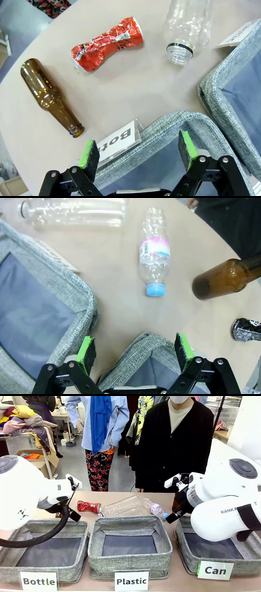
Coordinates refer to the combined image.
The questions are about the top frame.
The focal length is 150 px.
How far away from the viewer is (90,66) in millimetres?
246

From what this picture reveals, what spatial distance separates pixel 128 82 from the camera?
25.8 cm

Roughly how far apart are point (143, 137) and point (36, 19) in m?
2.09

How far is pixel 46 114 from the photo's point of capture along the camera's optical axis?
0.922 ft

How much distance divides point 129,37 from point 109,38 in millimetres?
32

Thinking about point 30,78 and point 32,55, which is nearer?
point 30,78

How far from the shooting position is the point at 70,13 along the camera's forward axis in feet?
0.97

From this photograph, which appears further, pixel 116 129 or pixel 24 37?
pixel 24 37

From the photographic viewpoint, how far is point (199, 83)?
23.7 cm

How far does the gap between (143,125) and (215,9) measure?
0.29 metres

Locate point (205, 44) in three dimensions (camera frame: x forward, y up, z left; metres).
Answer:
(0.241, 0.105, -0.143)

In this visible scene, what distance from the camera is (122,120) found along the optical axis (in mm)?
254

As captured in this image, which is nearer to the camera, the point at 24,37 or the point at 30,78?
the point at 30,78

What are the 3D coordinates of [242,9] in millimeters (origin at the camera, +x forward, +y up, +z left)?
(231, 218, -271)

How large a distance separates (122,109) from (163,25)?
17.8 cm

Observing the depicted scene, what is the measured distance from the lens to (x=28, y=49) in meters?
0.31

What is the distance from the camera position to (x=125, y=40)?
227 mm

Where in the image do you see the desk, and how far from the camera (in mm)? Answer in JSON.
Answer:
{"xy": [134, 94], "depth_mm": 255}
